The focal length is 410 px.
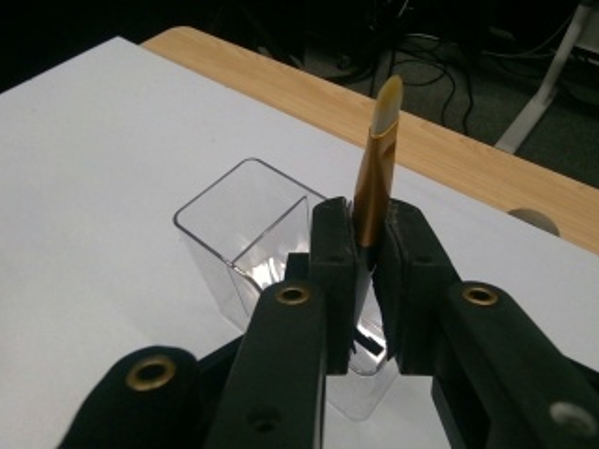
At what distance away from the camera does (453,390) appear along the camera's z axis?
0.070 meters

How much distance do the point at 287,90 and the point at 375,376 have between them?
1.271ft

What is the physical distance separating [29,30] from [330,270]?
32.65 inches

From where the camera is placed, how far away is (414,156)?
1.322ft

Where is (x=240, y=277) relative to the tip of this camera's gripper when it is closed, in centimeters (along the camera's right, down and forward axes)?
(-4.5, 1.7, 8.3)

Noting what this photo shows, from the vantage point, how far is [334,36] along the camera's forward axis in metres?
1.519

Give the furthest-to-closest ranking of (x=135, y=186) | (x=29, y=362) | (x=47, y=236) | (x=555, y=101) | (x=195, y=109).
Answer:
(x=555, y=101), (x=195, y=109), (x=135, y=186), (x=47, y=236), (x=29, y=362)

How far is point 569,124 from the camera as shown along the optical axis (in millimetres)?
1417

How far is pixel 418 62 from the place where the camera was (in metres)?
1.693

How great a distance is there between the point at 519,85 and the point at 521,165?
145.3 centimetres

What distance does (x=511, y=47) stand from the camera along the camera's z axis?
5.600ft

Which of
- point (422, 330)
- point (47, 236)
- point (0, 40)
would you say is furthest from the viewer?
point (0, 40)

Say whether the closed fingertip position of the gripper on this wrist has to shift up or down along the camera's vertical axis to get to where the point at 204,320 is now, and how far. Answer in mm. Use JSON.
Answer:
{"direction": "down", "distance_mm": 59}

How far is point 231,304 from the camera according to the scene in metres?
0.249

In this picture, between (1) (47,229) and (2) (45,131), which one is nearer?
(1) (47,229)

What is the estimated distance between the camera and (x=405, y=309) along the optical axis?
0.080 m

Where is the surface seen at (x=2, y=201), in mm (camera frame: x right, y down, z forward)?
(-259, -21, 374)

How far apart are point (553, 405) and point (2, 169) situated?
0.476 meters

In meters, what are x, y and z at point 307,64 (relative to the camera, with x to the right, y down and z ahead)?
(0.037, -0.649, 1.646)

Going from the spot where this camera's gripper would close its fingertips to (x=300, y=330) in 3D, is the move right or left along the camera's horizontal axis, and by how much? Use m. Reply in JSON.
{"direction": "left", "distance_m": 0.017}

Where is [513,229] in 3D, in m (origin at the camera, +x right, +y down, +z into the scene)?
(0.172, 0.004, 0.313)

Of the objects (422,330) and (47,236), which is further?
(47,236)

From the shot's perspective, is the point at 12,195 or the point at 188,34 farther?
the point at 188,34

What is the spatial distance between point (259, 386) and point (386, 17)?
1863 mm

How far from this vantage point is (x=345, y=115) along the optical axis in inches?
17.74

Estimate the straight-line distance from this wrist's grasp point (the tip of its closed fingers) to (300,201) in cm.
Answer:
11.3

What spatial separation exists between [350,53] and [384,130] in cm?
164.0
